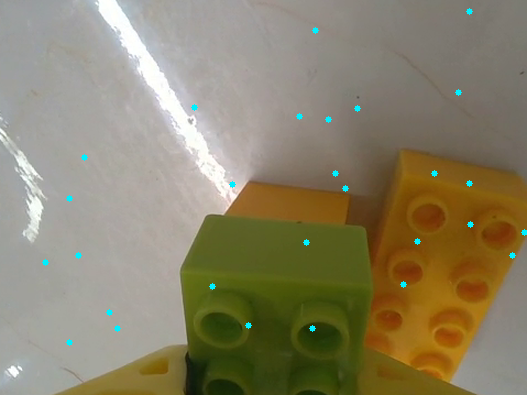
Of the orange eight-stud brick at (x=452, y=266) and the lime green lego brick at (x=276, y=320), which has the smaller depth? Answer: The lime green lego brick, it seems.
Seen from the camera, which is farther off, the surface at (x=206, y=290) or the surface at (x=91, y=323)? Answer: That would be the surface at (x=91, y=323).
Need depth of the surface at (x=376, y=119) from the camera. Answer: I'd estimate 11.7 cm.
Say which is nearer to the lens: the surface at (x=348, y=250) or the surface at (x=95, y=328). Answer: Pretty sure it's the surface at (x=348, y=250).
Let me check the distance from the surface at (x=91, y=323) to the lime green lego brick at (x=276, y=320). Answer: 13.2 cm or so.
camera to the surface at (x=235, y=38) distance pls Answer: Roughly 11.7 cm from the viewpoint.
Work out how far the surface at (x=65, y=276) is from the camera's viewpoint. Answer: 17.1 cm, roughly.
